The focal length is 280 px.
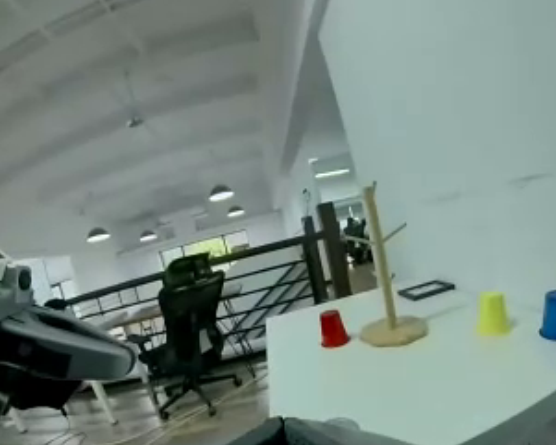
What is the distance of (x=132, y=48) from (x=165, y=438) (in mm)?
3759

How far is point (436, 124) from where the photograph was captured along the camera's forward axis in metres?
0.743

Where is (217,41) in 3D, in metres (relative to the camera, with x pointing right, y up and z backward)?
(-0.711, 2.164, -3.136)

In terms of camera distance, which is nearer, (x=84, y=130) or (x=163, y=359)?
(x=163, y=359)

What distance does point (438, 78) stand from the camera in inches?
26.83

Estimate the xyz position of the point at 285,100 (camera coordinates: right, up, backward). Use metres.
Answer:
(0.067, 1.193, -2.715)

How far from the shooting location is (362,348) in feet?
1.850

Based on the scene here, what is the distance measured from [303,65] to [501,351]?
197.8cm

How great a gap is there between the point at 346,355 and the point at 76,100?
429.1cm

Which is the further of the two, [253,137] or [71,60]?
[253,137]

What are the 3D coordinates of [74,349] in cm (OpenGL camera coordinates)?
(-14.6, -8.3, -15.9)

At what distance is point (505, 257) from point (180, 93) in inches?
168.18

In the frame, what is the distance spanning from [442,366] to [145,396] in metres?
2.572

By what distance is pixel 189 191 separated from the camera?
16.838 feet

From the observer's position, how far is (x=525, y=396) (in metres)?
0.252

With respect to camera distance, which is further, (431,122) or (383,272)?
(431,122)

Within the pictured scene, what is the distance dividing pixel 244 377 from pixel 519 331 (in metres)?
2.093

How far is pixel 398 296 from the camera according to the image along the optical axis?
34.45 inches

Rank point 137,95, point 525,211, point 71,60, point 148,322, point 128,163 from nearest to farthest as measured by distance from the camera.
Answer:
point 525,211
point 148,322
point 71,60
point 137,95
point 128,163

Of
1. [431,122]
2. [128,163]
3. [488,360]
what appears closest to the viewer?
[488,360]

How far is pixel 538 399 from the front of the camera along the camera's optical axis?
234mm

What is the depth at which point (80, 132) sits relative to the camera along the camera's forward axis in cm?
378.9

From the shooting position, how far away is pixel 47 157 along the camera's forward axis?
13.015ft
